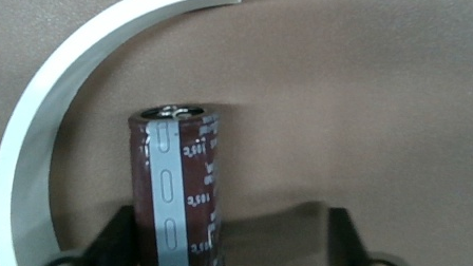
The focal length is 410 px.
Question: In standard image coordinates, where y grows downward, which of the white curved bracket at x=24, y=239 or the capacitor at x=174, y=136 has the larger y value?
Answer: The white curved bracket

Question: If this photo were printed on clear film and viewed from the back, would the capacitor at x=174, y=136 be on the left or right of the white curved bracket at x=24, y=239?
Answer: Left

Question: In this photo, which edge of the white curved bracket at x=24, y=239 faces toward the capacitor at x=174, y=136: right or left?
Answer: Right

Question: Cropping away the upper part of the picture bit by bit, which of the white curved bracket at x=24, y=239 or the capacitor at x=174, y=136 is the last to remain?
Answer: The white curved bracket

